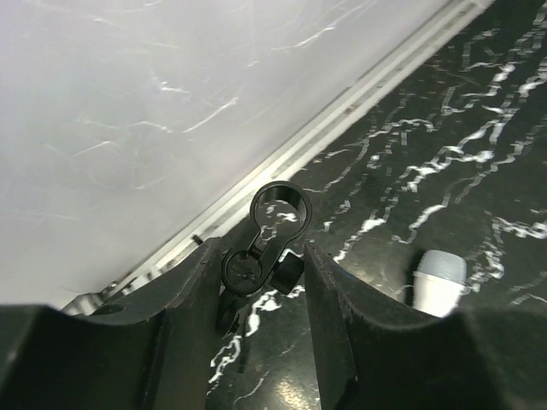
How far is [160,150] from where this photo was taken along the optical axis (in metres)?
0.291

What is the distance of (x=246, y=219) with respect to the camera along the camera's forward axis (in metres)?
0.431

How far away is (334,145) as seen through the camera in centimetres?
43.2

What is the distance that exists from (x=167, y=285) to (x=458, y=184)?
1.359 ft

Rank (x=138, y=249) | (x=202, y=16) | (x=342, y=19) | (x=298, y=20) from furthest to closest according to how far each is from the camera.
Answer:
(x=138, y=249)
(x=342, y=19)
(x=298, y=20)
(x=202, y=16)

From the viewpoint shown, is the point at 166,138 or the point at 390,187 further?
the point at 390,187

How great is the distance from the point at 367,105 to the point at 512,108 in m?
0.178

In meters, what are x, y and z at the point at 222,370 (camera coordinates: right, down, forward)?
(-0.008, 0.029, 0.059)

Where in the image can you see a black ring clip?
(278, 207)

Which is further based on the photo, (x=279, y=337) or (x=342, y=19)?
(x=279, y=337)

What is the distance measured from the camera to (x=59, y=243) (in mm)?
296

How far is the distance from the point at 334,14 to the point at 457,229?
277 mm

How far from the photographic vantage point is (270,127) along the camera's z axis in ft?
1.335

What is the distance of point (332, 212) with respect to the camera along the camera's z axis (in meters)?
0.415

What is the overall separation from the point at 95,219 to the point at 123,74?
154 millimetres

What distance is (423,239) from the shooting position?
1.304ft

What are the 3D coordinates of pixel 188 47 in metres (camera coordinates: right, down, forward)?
(-0.053, -0.107, 0.222)

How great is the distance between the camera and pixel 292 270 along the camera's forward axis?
10.5cm
